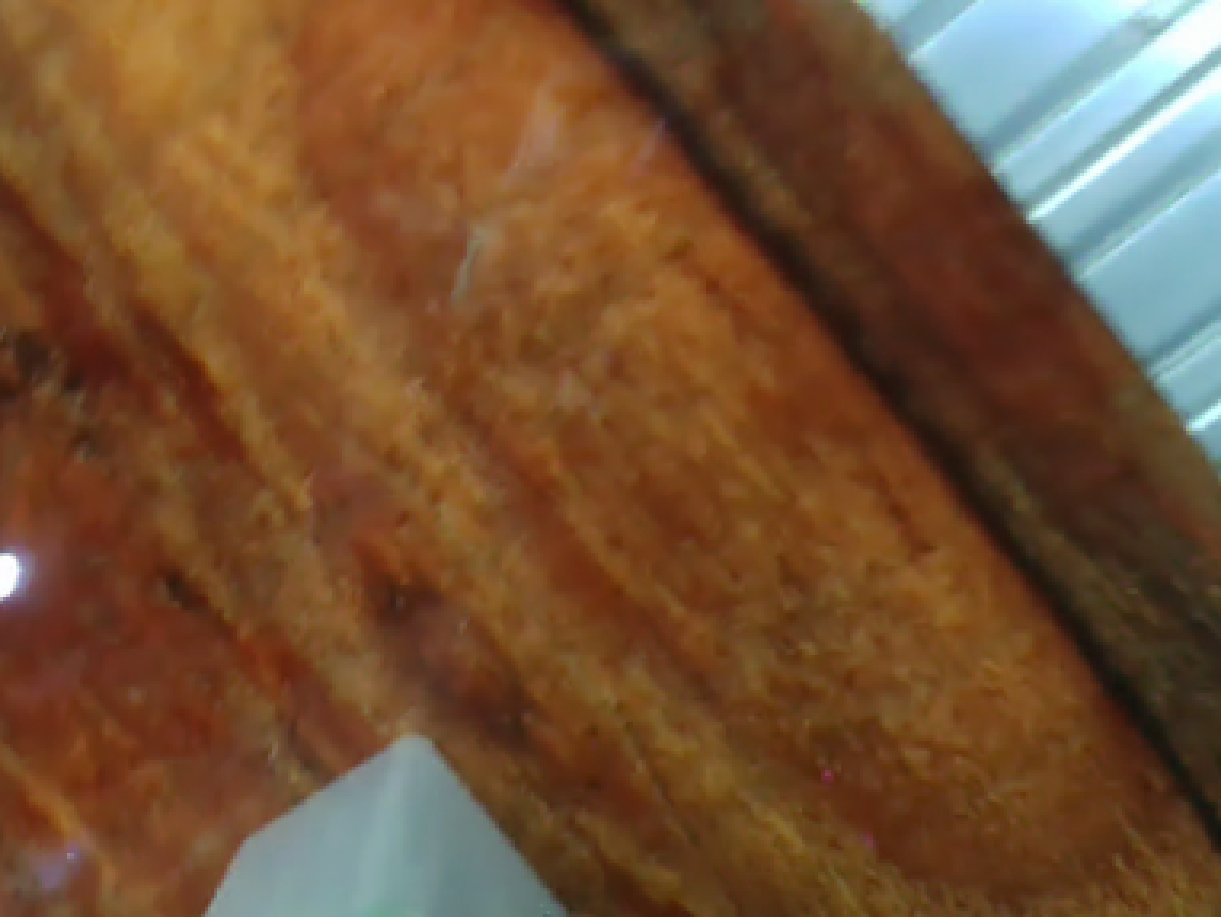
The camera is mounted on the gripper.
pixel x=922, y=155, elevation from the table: 0.0 cm.
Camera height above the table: 43.7 cm.
